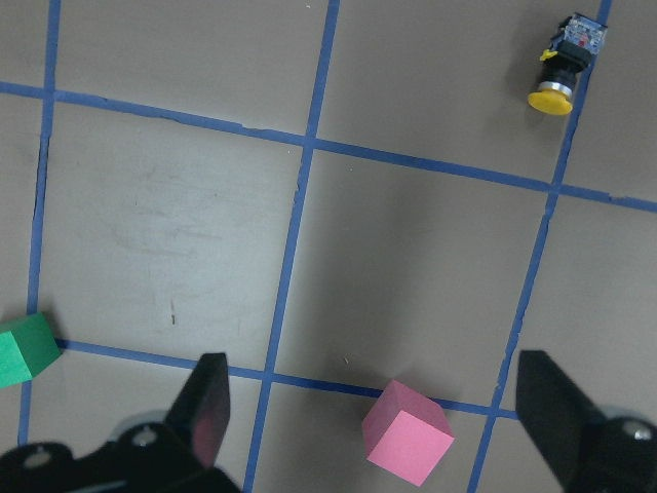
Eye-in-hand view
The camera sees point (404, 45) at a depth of 43.2 cm.
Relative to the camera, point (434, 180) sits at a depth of 45.5 cm.
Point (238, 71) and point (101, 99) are 12.7 cm apart.
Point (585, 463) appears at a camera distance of 8.5 cm.
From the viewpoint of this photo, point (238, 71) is 43.2 cm away.
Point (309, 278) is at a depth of 47.1 cm.
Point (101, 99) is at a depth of 43.3 cm.
